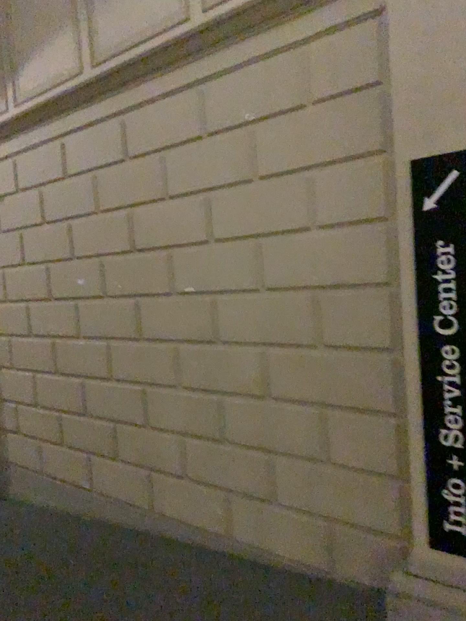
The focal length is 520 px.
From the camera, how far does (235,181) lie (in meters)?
2.69

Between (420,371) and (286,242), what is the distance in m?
0.89

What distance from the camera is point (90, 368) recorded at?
144 inches

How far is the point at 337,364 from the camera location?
94.3 inches

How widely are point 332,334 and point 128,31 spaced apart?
223cm

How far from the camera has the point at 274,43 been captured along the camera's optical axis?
8.16ft

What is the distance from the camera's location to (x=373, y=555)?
2348 millimetres

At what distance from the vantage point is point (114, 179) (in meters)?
3.32

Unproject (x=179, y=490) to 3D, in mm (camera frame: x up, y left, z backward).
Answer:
(-1142, 321, -3158)

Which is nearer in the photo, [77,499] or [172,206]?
[172,206]

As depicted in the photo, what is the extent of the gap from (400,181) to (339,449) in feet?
4.05

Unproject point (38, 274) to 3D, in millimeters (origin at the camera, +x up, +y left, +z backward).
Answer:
(229, 1494, -3988)

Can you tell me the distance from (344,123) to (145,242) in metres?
1.43

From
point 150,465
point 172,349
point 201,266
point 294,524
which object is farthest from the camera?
point 150,465

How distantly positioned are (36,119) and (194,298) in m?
2.03

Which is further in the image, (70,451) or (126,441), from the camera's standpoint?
(70,451)

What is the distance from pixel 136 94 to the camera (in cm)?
314

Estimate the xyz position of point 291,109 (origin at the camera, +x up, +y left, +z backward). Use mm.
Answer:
(922, -281, -2443)

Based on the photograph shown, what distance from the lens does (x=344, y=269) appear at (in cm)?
234

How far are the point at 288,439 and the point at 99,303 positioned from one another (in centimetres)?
165

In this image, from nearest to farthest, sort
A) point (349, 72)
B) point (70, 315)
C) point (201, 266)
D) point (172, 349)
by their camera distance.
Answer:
1. point (349, 72)
2. point (201, 266)
3. point (172, 349)
4. point (70, 315)

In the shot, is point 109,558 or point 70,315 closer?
point 109,558

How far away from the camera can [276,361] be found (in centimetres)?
262
